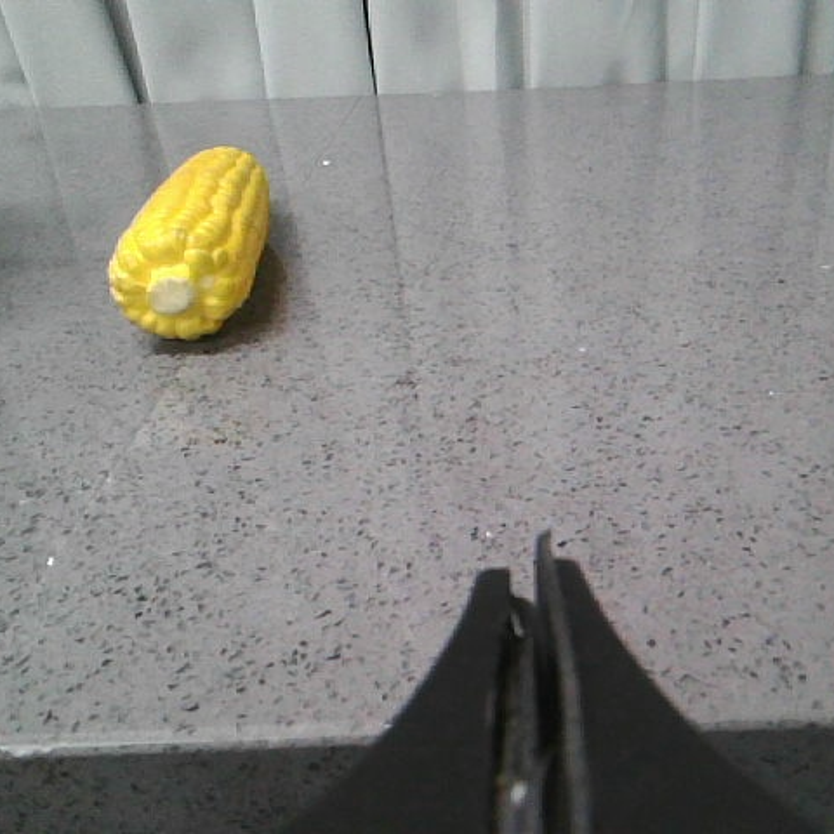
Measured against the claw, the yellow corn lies left.
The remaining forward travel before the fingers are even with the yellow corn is 8.2 inches.
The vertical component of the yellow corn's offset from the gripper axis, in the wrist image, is 0.5 inches up.
